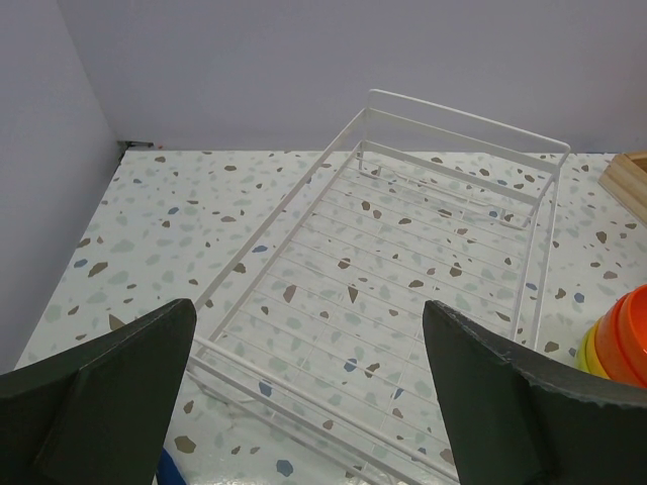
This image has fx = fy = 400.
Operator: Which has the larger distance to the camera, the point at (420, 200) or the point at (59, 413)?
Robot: the point at (420, 200)
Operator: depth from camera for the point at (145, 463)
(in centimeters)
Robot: 10.8 cm
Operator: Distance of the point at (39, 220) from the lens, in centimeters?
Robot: 48.3 cm
